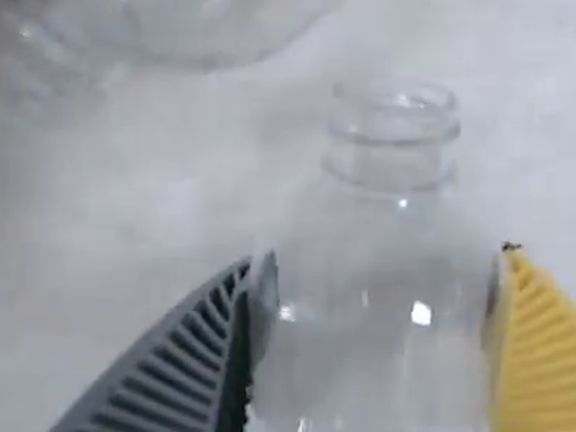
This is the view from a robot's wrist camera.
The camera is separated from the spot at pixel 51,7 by 0.113 m.
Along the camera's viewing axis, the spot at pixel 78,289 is 0.141 m out.
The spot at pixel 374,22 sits 0.111 m from the camera.
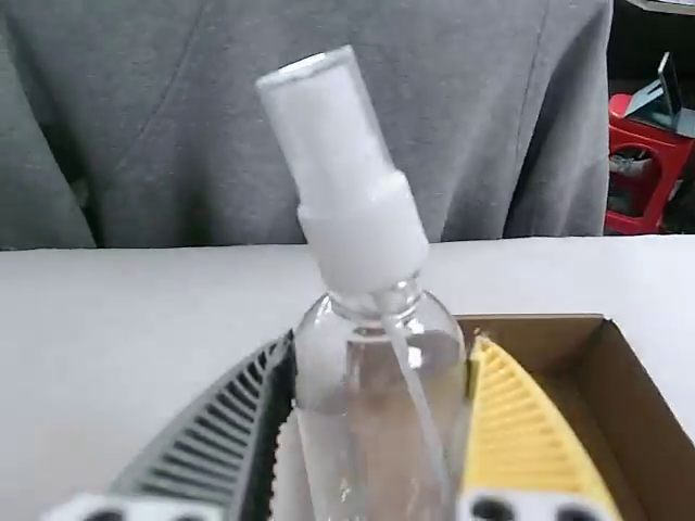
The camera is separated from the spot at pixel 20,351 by 0.317 m.
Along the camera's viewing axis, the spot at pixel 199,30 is 0.329 m out.
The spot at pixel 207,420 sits 0.095 m from the camera.
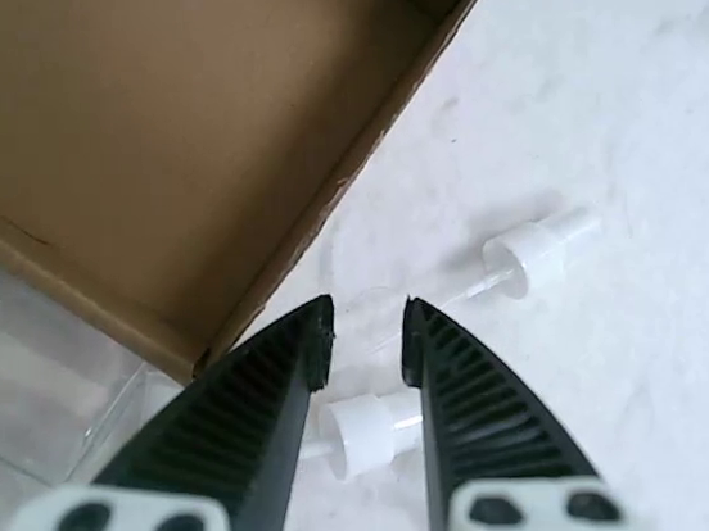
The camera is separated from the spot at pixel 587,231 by 0.246 m.
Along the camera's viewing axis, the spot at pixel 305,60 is 0.217 m out.
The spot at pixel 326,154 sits 0.212 m from the camera.
